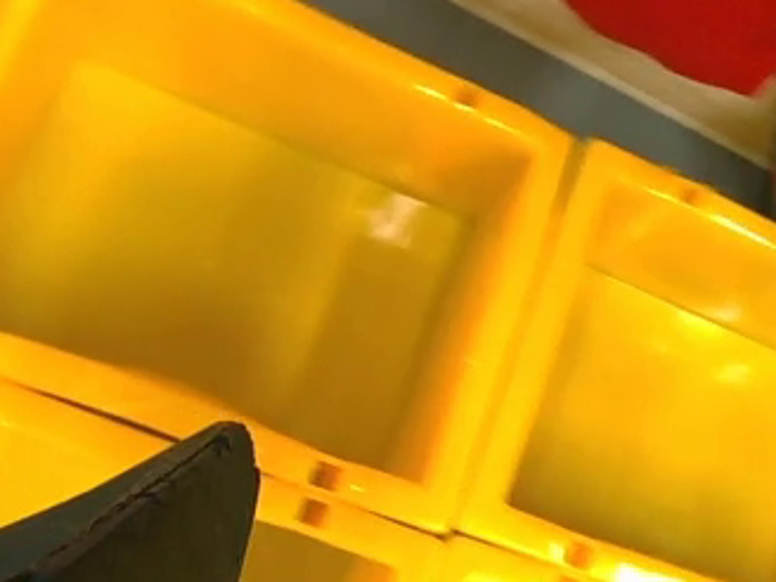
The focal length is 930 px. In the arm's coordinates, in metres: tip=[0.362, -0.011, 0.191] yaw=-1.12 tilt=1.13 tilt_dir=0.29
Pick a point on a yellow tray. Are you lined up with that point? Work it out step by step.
Yellow tray: pixel (162, 197)
Going straight down, the gripper lands at: (404, 478)
Offset right in the image ~ -0.070 m
Offset up in the image ~ 0.095 m
Image right, in the arm's axes = (cos(yaw), sin(yaw)) = (cos(-1.12), sin(-1.12)) = (0.436, -0.900)
Image up, in the arm's axes = (-sin(yaw), cos(yaw)) = (0.900, 0.436)
Move = offset right * image right + offset up * image up = -0.070 * (0.436, -0.900) + 0.095 * (0.900, 0.436) = (0.055, 0.104) m
Goal = tip + move = (0.362, -0.011) + (0.055, 0.104) = (0.417, 0.093) m
Distance to move = sqrt(0.055**2 + 0.104**2) = 0.118 m
Lined up (within 0.02 m)? 0.118 >= 0.02, so no
